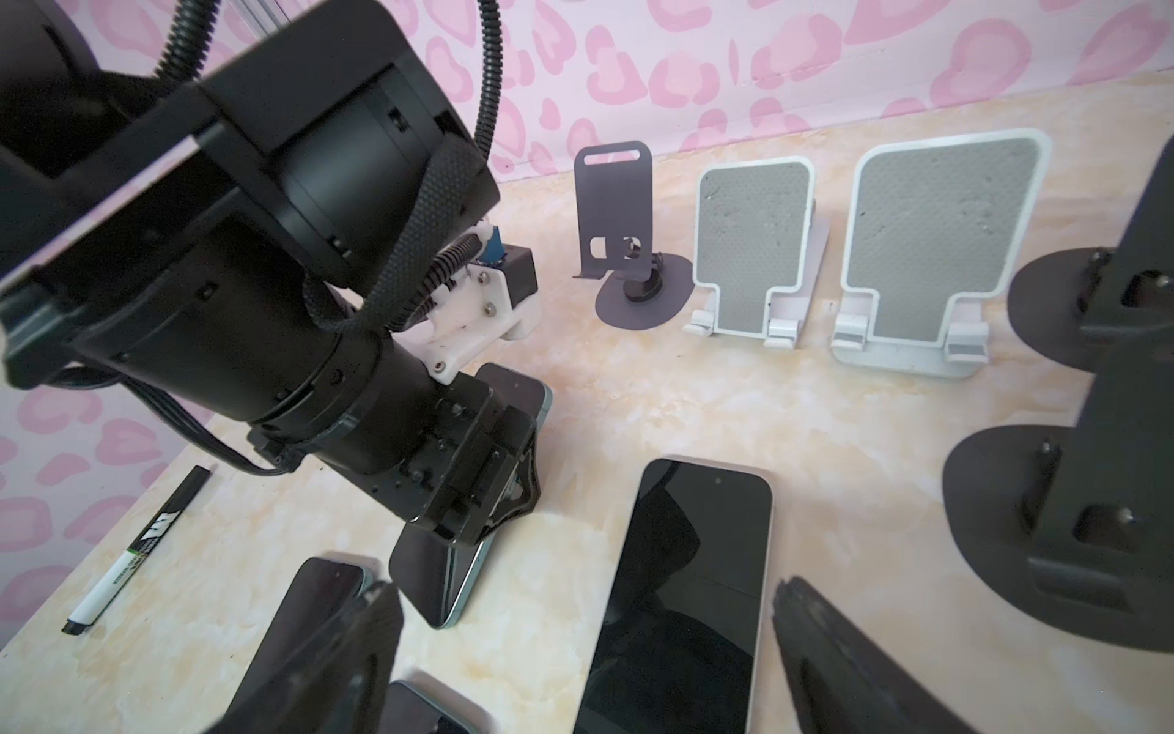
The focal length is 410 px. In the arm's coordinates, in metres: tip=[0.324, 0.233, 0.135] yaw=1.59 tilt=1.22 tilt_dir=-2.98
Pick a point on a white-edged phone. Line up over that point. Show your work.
White-edged phone: at (690, 572)
Spot straight below the gripper: (690, 680)
Gap right in the image ≈ 0.007 m
Gap up in the image ≈ 0.041 m
Image right, in the arm's axes = (cos(yaw), sin(yaw)) = (cos(1.59), sin(1.59)) = (-0.019, 1.000)
Image up, in the arm's axes = (-sin(yaw), cos(yaw)) = (-1.000, -0.019)
Move = gap right × image right + gap up × image up = 0.007 × (-0.019, 1.000) + 0.041 × (-1.000, -0.019) = (-0.041, 0.006) m
New position = tip + move = (0.324, 0.233) + (-0.041, 0.006) = (0.283, 0.239) m
Length of the move = √((-0.041)² + 0.006²) = 0.041 m
Lined up already (within 0.02 m)? 0.041 ≥ 0.02, so no
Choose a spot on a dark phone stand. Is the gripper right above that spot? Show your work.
Dark phone stand: at (615, 216)
Spot straight below the gripper: (690, 680)
Gap right in the image ≈ 0.004 m
Gap up in the image ≈ 0.239 m
Image right, in the arm's axes = (cos(yaw), sin(yaw)) = (cos(1.59), sin(1.59)) = (-0.019, 1.000)
Image up, in the arm's axes = (-sin(yaw), cos(yaw)) = (-1.000, -0.019)
Move = gap right × image right + gap up × image up = 0.004 × (-0.019, 1.000) + 0.239 × (-1.000, -0.019) = (-0.239, -0.001) m
New position = tip + move = (0.324, 0.233) + (-0.239, -0.001) = (0.085, 0.232) m
Length of the move = √((-0.239)² + (-0.001)²) = 0.239 m
Lined up (within 0.02 m)? 0.239 ≥ 0.02, so no
